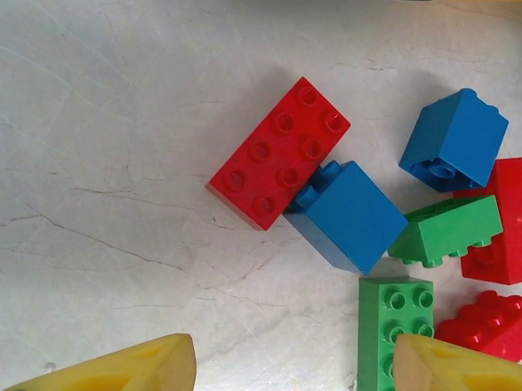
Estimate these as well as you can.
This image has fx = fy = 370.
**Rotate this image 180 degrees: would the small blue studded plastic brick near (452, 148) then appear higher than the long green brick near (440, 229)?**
no

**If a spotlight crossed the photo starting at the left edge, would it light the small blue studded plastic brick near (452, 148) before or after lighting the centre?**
after

